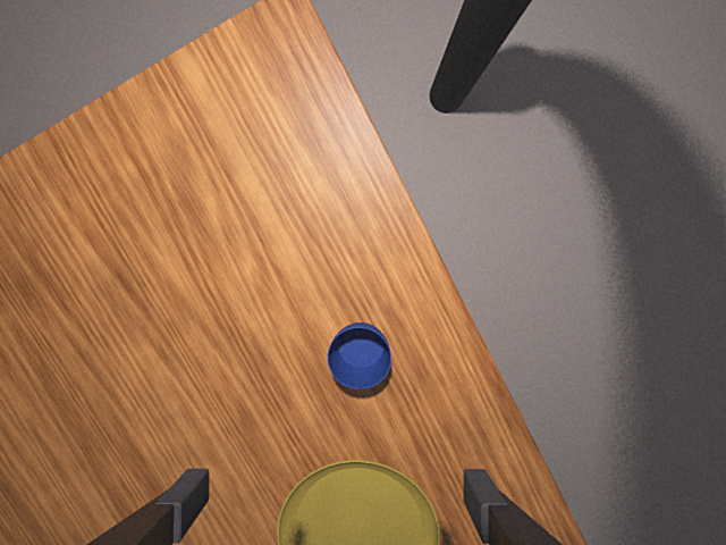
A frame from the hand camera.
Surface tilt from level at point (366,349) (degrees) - 0°
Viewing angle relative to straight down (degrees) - 7°
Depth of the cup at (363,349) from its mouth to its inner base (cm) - 4.5 cm
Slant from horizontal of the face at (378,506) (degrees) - 0°
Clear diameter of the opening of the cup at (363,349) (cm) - 6.6 cm
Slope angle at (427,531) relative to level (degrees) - 31°
